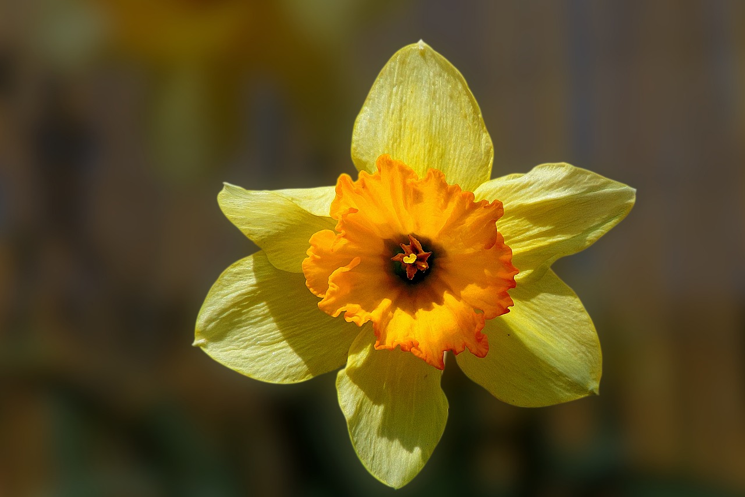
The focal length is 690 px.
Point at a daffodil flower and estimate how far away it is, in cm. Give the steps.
Location: (415, 271)
Opposite edges: (215, 358), (624, 185)
Apparent size = sqrt((624 - 215)^2 + (358 - 185)^2) = 444 px
True size: about 8.0 cm
Depth = focal length * true size / apparent size = 690 * 8.0 / 444 = 12.4 cm
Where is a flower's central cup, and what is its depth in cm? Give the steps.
Location: (410, 268)
Opposite edges: (330, 212), (502, 313)
Apparent size = sqrt((502 - 330)^2 + (313 - 212)^2) = 199 px
True size: about 3.6 cm
Depth = focal length * true size / apparent size = 690 * 3.6 / 199 = 12.5 cm
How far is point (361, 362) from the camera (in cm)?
12.5
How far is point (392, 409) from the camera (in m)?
0.12
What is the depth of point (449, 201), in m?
0.12
